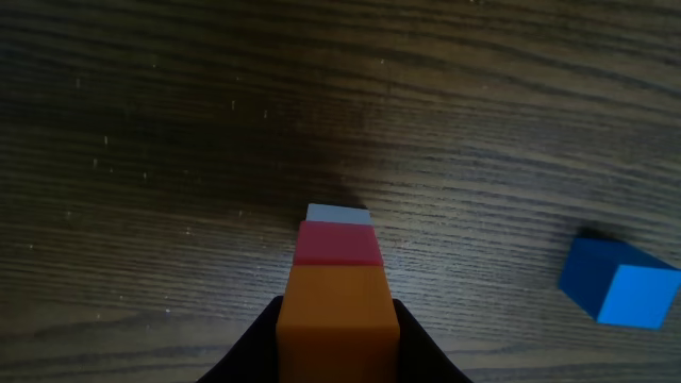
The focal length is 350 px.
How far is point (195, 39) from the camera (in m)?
0.13
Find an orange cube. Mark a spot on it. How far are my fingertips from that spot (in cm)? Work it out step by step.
Where the fingertips would meet: at (333, 320), depth ≈ 9.6 cm
Orange cube: at (336, 325), depth ≈ 7.5 cm
Ahead = object depth - fingertip depth = 7.5 - 9.6 = -2.1 cm
Right of the fingertips ≈ 0.1 cm
Down from the fingertips ≈ -0.7 cm
Total distance = √(ahead² + right² + down²) = √((-2.1)² + 0.1² + (-0.7)²) = 2.2 cm
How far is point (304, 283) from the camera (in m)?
0.09
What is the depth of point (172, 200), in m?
0.15
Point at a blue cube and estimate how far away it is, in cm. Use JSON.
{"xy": [620, 283], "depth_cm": 13.0}
